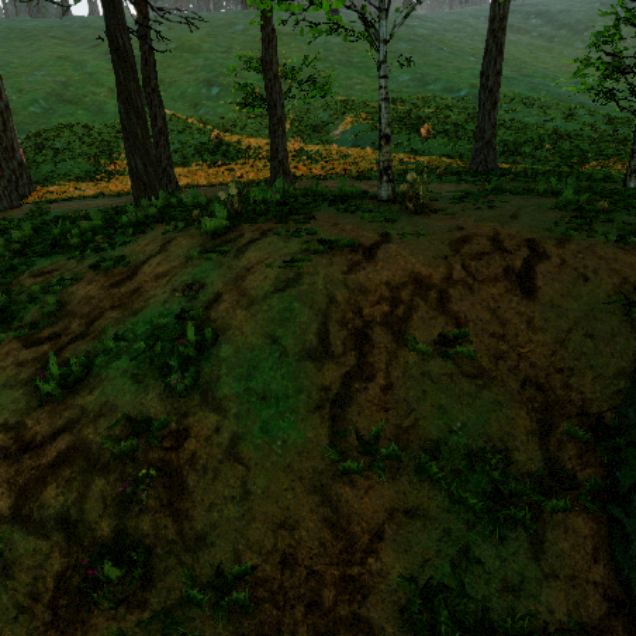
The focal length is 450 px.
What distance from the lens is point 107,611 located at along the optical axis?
4275 millimetres

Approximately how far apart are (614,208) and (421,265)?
15.4 ft

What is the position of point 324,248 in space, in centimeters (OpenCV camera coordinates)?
(8, -104, 679)

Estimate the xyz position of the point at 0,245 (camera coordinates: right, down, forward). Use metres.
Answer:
(-7.74, -1.76, 10.63)

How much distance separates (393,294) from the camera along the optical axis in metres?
6.16

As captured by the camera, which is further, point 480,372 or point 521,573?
point 480,372

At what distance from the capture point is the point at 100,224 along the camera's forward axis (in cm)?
1093

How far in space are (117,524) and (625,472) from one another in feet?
17.8

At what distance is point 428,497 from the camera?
5072mm

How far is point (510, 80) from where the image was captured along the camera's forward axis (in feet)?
126

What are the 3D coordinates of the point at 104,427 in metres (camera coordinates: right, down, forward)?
(-2.48, 1.27, 5.09)

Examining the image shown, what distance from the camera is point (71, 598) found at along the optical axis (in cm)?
425

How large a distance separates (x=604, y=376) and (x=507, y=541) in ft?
7.44

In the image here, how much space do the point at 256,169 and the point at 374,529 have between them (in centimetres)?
2007

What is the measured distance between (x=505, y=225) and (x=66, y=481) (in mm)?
7241

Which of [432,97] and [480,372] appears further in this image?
[432,97]

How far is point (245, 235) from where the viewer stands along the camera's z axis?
26.1ft

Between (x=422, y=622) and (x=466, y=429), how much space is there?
205 cm

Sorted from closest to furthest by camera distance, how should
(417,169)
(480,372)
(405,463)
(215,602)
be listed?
(215,602)
(405,463)
(480,372)
(417,169)

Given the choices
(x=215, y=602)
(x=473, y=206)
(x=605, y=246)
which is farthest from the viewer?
(x=473, y=206)

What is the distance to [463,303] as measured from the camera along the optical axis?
6.09 m

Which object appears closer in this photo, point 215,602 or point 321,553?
point 215,602

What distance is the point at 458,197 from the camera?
34.7 ft
